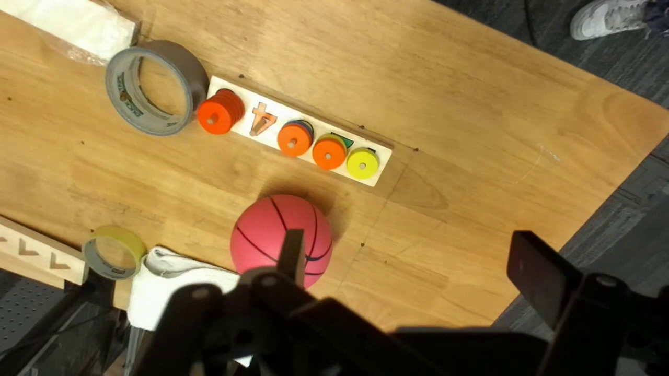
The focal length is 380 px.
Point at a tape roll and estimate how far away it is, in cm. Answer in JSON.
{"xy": [145, 116], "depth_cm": 42.0}
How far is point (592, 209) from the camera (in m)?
0.46
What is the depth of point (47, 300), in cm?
110.6
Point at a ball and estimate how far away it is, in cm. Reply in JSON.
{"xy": [282, 212], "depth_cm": 41.5}
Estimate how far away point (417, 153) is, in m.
0.44
